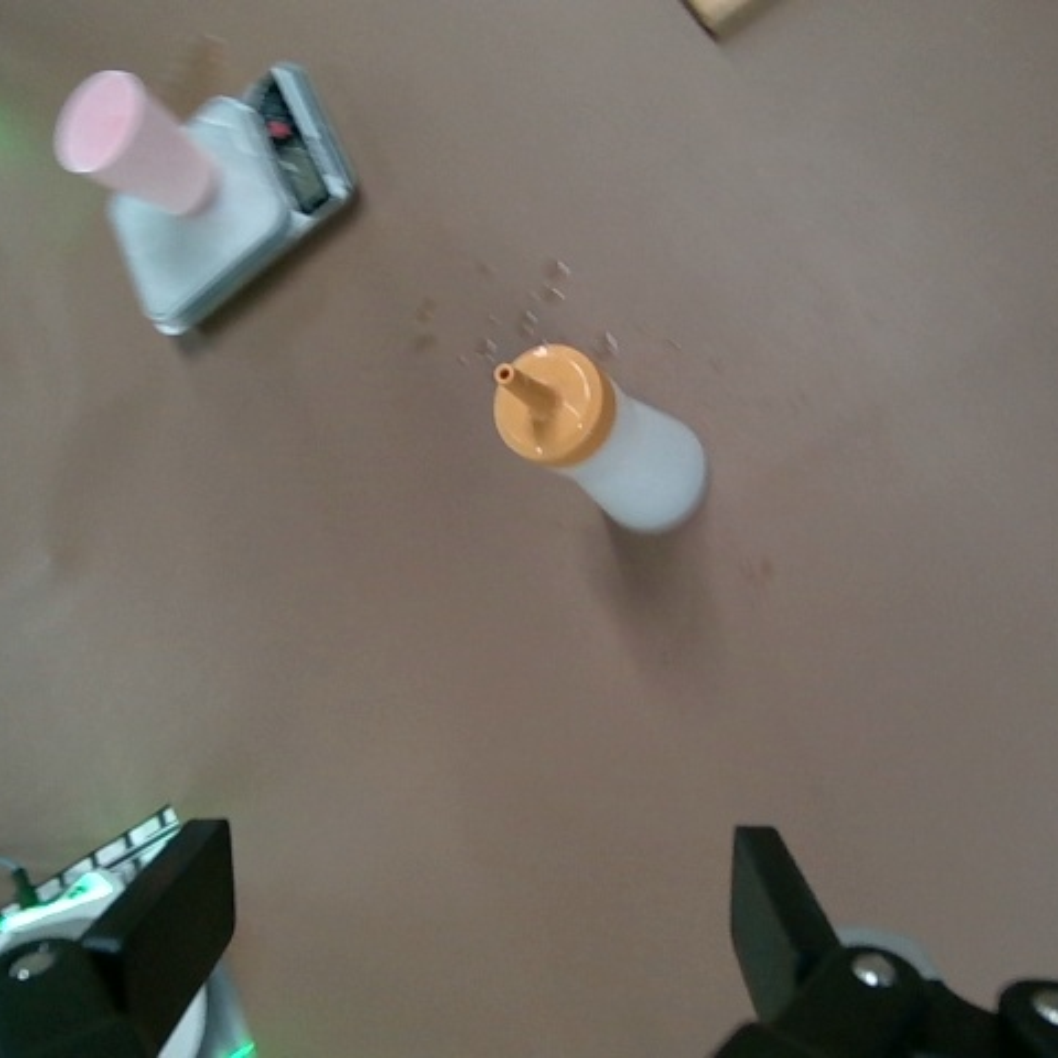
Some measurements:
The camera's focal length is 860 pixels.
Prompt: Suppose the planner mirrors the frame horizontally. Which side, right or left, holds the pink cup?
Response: Right

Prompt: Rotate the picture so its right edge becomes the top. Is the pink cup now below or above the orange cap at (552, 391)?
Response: Below

